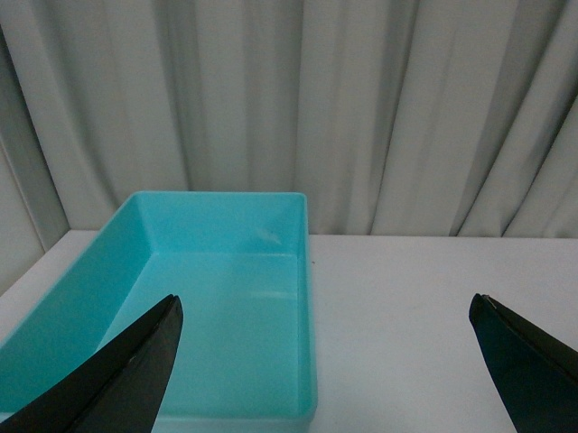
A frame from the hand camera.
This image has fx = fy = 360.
[INFO] real distance the bin at (218, 299) to the point at (358, 385): 198 mm
[INFO] distance camera to the bin at (218, 299): 458 mm
[INFO] the point at (358, 385) distance to camera: 365 mm
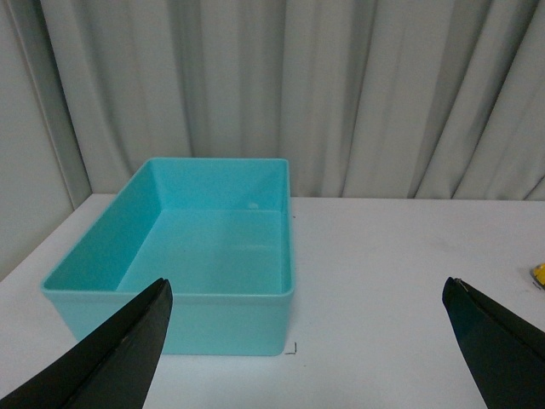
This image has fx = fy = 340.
[INFO] real distance the point at (65, 385) to the yellow toy at (538, 273): 600 mm
[INFO] distance camera to the yellow toy at (538, 273): 485 mm
[INFO] the point at (508, 174) distance to camera: 624 mm
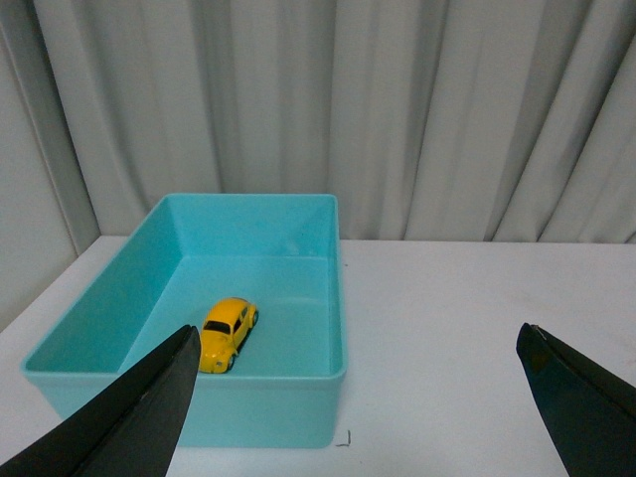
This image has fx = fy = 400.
[INFO] real distance the point at (610, 385) to the yellow beetle toy at (227, 335): 349 mm
[INFO] distance camera to the yellow beetle toy at (227, 335): 387 mm
[INFO] the point at (168, 253) distance to camera: 547 mm
